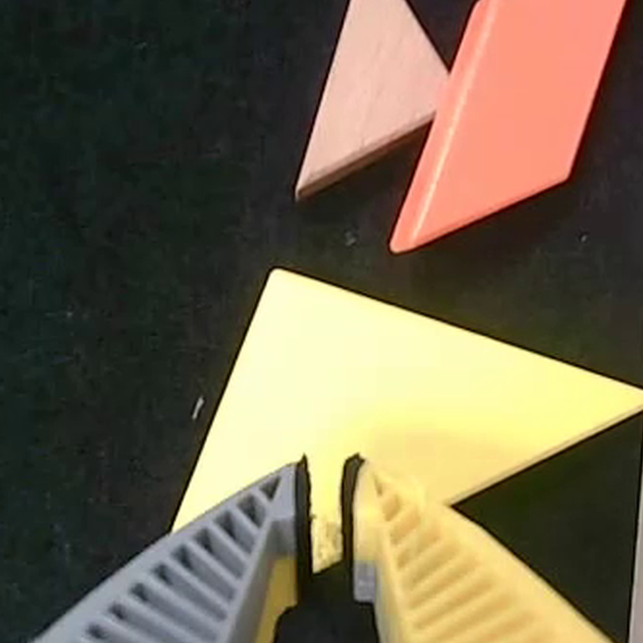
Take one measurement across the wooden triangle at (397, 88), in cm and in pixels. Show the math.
Physical size ≈ 2.1 cm
Edges: (330, 69), (441, 101)
Apparent size = √((441 - 330)² + (101 - 69)²) = 116 px
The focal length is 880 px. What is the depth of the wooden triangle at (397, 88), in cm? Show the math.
Depth = focal length × physical size / apparent size = 880 × 2.1 / 116 = 15.9 cm
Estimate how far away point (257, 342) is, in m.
0.149
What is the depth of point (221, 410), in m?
0.149
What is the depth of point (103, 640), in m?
0.094
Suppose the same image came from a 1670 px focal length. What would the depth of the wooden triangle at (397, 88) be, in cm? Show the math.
Depth = focal length × physical size / apparent size = 1670 × 2.1 / 116 = 30.2 cm
